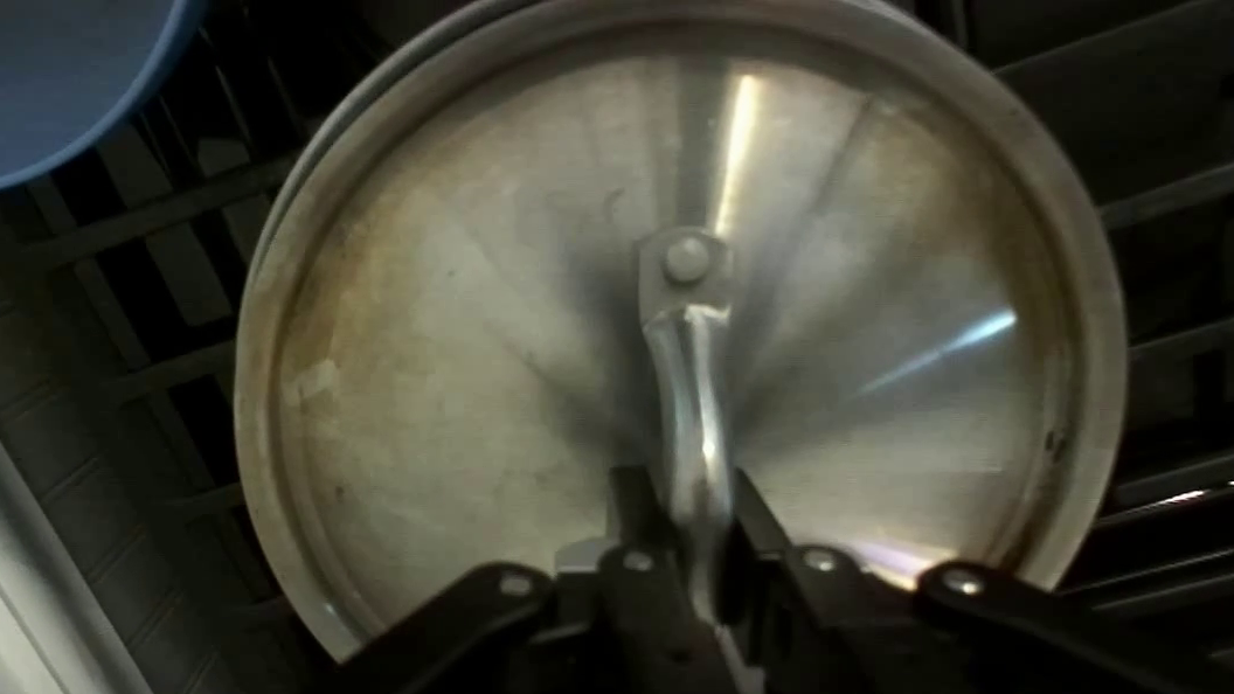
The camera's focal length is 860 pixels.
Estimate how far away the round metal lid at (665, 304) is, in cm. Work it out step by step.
Actual size ≈ 17.6 cm
Opposite edges: (239, 347), (1109, 260)
Apparent size = √((1109 − 239)² + (347 − 260)²) = 874 px
Depth = focal length × actual size ÷ apparent size = 860 × 17.6 ÷ 874 = 17.3 cm
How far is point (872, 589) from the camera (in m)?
0.121
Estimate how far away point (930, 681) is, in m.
0.094
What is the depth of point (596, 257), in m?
0.171
